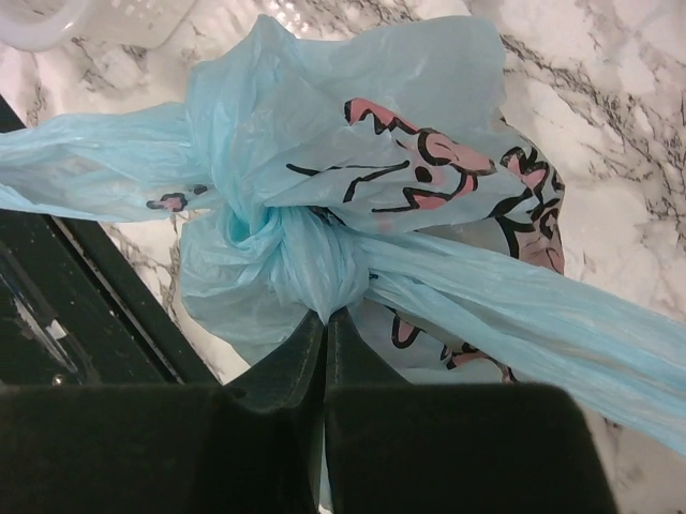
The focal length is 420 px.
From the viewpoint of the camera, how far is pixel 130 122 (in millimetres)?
142

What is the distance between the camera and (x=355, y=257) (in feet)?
0.42

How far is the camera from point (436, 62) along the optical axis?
0.533 feet

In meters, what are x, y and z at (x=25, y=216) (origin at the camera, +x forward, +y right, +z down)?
(0.345, -0.266, -0.035)

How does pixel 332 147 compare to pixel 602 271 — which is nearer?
pixel 332 147

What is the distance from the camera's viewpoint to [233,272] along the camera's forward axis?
0.13 meters

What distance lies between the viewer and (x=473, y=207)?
12.8 centimetres

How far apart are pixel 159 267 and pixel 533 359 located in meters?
0.28

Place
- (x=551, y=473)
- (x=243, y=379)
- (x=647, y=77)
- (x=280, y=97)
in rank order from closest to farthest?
(x=551, y=473), (x=243, y=379), (x=280, y=97), (x=647, y=77)

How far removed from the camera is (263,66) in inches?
4.91

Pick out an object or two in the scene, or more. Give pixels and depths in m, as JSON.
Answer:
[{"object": "knot", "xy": [281, 252], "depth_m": 0.126}]

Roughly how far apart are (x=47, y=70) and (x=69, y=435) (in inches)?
15.89

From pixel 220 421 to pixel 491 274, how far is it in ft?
0.35

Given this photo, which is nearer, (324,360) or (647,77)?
(324,360)

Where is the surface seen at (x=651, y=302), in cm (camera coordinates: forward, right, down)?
(26.2, 19.2, 2.7)

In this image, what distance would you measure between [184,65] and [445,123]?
9.33 inches

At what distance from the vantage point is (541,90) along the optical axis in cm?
26.6

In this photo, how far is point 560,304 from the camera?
0.12 meters
